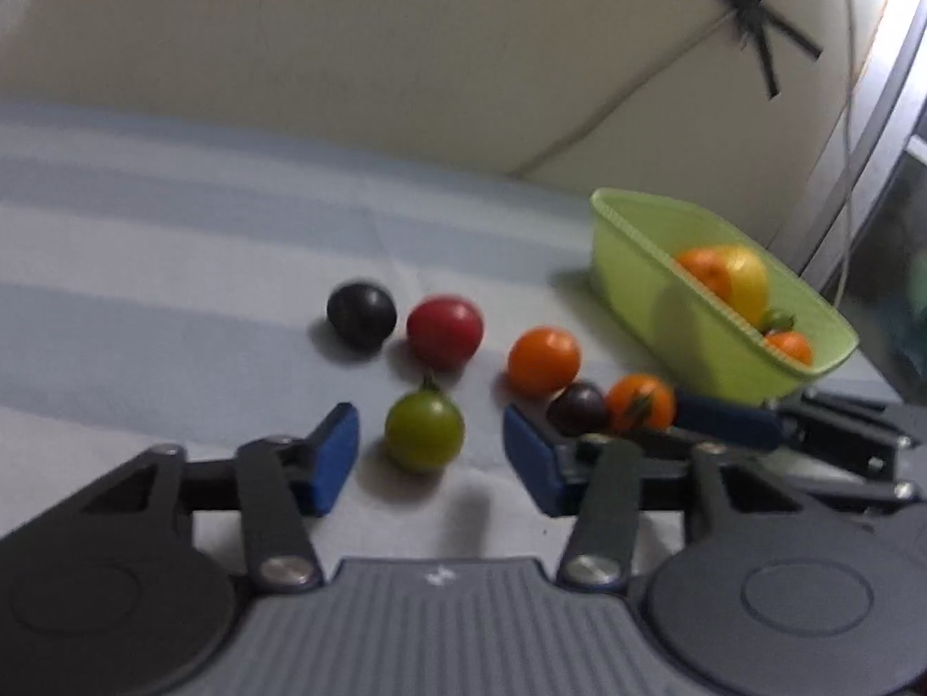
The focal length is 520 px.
Seen from the camera, does the green tomato @ <425, 426> appear closer or farther than the light green basket @ <711, 351>? closer
The green tomato @ <425, 426> stays where it is. Does the striped cloth @ <87, 288> need to be moved left or right to reach it? right
Is the green tomato @ <425, 426> too wide for a parallel gripper with a 6 cm stroke? Reply YES or NO. NO
The green tomato @ <425, 426> is the target. Which way does the light green basket @ <711, 351> have to move in the image to reach it, right or left? left
For the striped cloth @ <87, 288> to reach the green tomato @ <425, 426>, which vertical direction in the image does it need to move? down
Seen from the wrist camera, is moving the orange tomato @ <545, 361> toward the light green basket @ <711, 351> a move to the right or to the left? right
